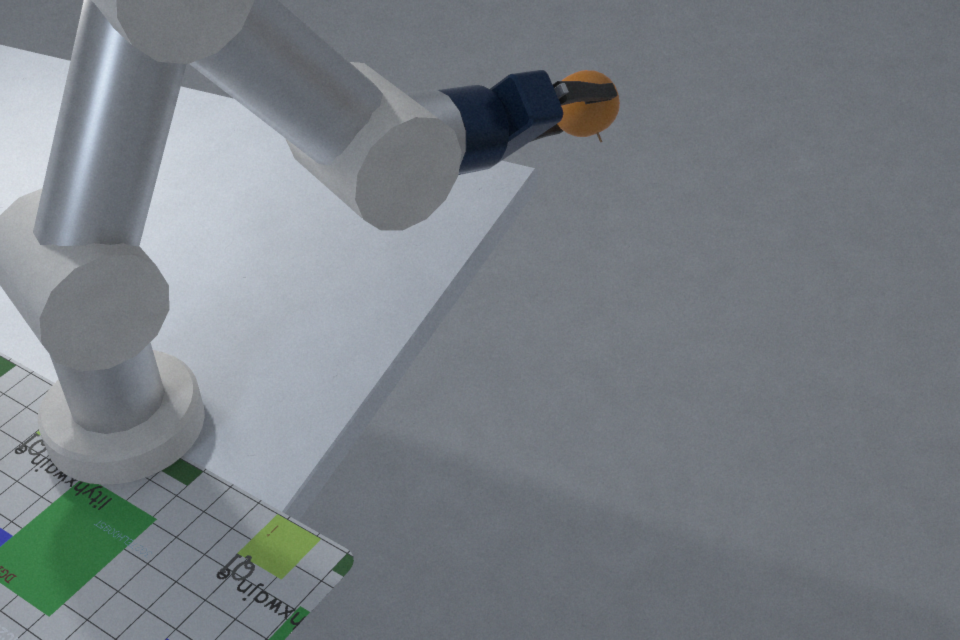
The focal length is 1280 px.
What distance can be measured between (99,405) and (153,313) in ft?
0.340

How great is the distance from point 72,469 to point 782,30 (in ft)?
8.268

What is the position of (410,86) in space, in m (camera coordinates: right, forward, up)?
(-0.165, 3.049, 0.555)

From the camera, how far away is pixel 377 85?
104.5 centimetres

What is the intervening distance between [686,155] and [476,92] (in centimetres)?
173.8

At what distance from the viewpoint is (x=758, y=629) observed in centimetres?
188.0

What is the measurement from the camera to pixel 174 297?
1.239 meters

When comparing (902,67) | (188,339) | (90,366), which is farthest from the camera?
(902,67)

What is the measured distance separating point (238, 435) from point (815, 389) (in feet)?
4.564

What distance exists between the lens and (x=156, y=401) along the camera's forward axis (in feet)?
3.512

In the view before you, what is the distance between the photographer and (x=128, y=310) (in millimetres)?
973

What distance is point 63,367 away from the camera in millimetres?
1014

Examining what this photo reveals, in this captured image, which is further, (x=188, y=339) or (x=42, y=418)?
(x=188, y=339)

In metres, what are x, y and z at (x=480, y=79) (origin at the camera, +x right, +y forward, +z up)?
(0.001, 3.059, 0.573)

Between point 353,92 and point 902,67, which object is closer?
point 353,92

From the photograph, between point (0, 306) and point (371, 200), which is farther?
point (0, 306)

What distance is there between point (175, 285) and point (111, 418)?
0.772 feet

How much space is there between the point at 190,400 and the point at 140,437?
0.054 meters

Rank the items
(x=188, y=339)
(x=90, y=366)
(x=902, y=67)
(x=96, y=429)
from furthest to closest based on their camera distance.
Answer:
(x=902, y=67) > (x=188, y=339) > (x=96, y=429) > (x=90, y=366)

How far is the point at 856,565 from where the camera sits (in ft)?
6.423

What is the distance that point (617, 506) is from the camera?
81.26 inches

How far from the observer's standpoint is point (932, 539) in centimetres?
198.8

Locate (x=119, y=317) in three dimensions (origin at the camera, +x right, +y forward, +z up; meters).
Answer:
(-0.273, 0.971, 0.002)
